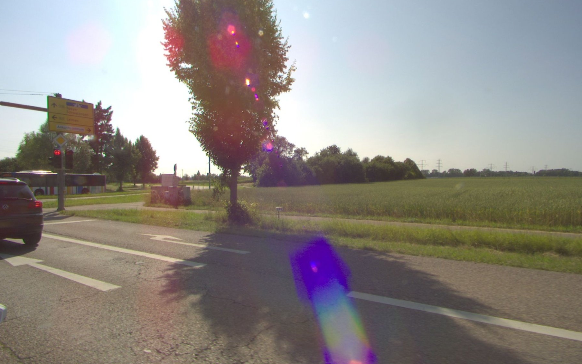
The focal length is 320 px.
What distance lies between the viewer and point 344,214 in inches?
620

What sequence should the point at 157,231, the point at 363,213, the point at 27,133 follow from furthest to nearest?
the point at 27,133 → the point at 363,213 → the point at 157,231

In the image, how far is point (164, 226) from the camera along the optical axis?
457 inches

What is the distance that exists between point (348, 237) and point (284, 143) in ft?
160

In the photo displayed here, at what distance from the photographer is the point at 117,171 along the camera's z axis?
61709 millimetres

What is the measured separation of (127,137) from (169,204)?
50.6m

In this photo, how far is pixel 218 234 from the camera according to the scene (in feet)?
32.9

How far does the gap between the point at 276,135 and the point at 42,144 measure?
163 ft

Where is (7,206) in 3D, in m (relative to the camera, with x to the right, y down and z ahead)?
(-6.29, 0.52, 6.92)

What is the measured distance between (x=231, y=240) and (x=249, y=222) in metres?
3.78

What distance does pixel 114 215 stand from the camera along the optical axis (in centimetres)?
1642

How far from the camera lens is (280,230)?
457 inches

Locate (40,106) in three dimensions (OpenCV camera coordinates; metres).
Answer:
(-14.56, -4.24, 18.18)

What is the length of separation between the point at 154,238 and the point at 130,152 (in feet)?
204

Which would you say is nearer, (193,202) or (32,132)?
(193,202)

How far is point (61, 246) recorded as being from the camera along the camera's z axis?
25.7 ft

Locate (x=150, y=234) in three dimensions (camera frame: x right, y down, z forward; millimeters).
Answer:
(-4418, 1572, 9835)

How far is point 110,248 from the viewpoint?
7.61m

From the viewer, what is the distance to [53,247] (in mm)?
7715

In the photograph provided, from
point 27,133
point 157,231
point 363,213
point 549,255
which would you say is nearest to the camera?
point 549,255

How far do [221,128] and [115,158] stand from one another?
191 ft

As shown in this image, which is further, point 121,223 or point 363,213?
point 363,213

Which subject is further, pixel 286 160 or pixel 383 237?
pixel 286 160
